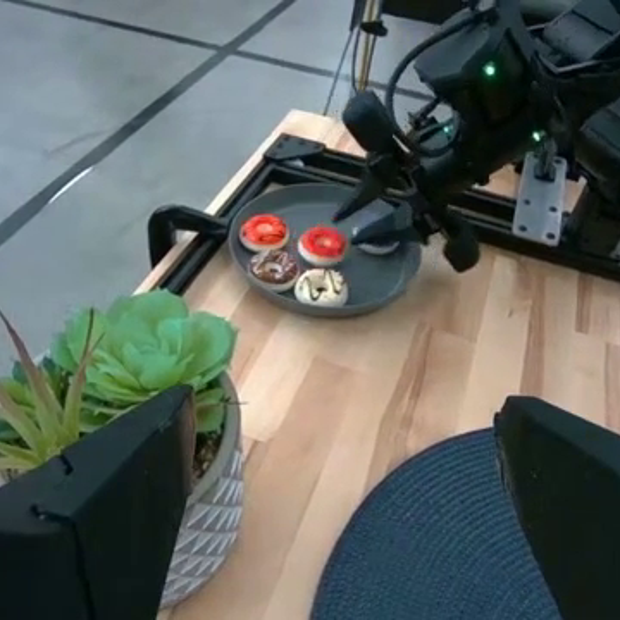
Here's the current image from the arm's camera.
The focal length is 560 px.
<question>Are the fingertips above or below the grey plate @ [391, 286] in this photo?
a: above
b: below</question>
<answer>b</answer>
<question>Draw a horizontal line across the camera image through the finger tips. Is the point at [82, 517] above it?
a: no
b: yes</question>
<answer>a</answer>
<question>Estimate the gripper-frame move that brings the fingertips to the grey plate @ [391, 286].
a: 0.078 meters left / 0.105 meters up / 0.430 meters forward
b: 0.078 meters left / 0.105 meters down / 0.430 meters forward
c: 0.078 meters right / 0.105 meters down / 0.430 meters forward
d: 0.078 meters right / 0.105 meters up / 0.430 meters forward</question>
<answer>c</answer>
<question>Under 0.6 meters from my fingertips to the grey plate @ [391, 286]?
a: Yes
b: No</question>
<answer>a</answer>
